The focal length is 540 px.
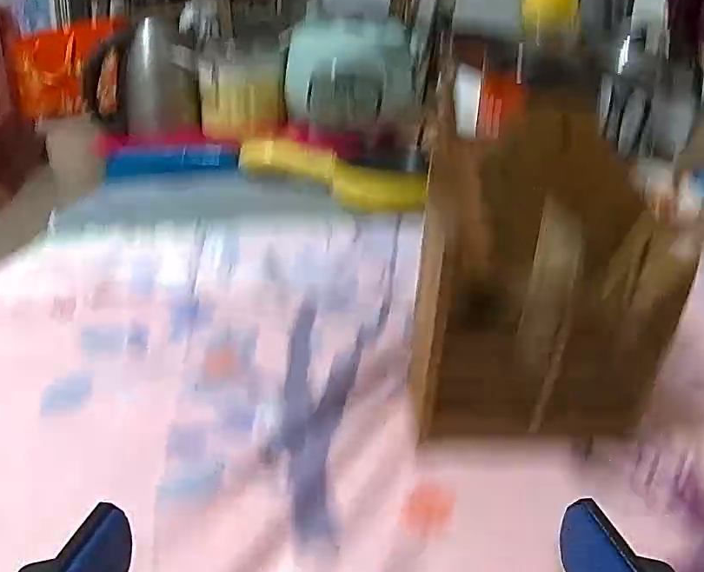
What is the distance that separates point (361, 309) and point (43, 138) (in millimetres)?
1883

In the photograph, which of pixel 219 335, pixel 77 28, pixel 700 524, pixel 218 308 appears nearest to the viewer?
pixel 700 524

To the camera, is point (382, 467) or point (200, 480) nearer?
point (200, 480)

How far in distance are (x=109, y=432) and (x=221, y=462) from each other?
0.257ft

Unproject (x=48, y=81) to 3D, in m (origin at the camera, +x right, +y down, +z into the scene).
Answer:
(-1.079, -0.775, 1.608)

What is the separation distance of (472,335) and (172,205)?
0.506 meters

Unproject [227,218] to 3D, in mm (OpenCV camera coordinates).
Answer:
(-144, -80, 610)

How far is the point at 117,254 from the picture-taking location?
1.582 ft

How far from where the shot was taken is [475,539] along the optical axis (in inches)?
9.65

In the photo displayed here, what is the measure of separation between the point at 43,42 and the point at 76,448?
1.878 metres

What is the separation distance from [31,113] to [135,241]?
1.622 meters

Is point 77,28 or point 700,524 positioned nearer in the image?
point 700,524

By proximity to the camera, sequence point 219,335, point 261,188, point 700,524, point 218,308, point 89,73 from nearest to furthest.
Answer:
point 700,524
point 219,335
point 218,308
point 261,188
point 89,73

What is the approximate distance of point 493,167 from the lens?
0.926 ft

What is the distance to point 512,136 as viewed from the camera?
10.85 inches

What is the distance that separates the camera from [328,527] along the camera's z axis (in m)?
0.247

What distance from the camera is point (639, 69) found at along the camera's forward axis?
76.2cm

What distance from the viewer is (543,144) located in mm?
277

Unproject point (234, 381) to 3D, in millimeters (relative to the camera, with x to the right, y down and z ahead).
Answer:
(-77, 61, 339)

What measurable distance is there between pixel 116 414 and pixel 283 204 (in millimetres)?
395

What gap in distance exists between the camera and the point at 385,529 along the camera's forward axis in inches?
9.79

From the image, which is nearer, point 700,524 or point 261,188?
point 700,524

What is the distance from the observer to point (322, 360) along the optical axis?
1.178 ft
